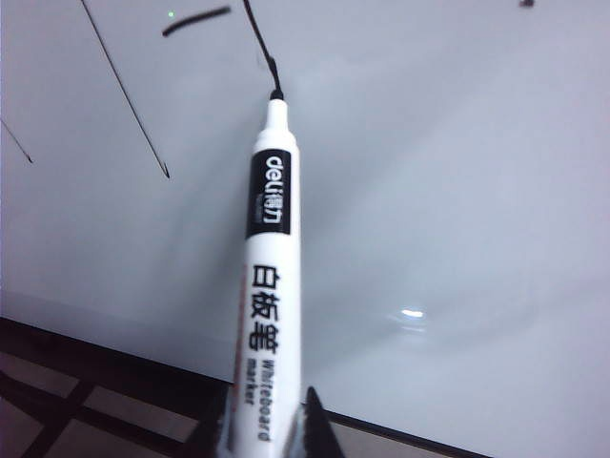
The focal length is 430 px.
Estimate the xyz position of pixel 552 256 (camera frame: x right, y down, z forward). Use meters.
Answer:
(0.086, 0.010, 0.154)

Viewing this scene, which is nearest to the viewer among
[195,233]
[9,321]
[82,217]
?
[195,233]

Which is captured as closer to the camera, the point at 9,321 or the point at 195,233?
the point at 195,233

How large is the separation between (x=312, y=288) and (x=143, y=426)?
1.048 ft

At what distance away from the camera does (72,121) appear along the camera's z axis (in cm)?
20.0

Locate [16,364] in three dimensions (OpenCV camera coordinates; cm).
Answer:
(-34.0, 15.8, 50.2)

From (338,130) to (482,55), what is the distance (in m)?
0.051

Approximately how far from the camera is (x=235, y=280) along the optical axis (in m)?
0.249

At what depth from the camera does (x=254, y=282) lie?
4.00 inches

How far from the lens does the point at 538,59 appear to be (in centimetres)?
11.1

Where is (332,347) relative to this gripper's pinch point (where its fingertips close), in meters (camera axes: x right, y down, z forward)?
(0.022, 0.036, 0.169)

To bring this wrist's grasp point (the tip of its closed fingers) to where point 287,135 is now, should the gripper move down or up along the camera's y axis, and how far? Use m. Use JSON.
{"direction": "up", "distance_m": 0.064}

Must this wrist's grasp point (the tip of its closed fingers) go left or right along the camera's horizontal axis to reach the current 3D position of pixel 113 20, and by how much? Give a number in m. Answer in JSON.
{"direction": "left", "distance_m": 0.059}

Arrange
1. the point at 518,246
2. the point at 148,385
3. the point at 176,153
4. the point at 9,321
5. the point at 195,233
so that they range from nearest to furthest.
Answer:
1. the point at 518,246
2. the point at 176,153
3. the point at 195,233
4. the point at 148,385
5. the point at 9,321

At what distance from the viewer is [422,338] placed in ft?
0.725

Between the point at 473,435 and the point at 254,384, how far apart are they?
245mm

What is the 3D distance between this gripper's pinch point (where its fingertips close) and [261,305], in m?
0.020

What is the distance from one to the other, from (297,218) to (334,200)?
2.40 inches

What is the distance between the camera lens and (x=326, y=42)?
0.128 meters

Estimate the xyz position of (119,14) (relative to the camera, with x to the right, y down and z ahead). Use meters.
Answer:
(-0.065, -0.073, 0.149)

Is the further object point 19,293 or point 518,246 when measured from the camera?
point 19,293

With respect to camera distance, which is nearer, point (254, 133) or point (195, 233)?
point (254, 133)

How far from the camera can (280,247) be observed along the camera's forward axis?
0.349 feet

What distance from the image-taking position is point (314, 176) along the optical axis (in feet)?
0.554

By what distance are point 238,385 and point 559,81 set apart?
10.9cm

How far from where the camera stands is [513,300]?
0.178 meters

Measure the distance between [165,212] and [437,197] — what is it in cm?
14.1
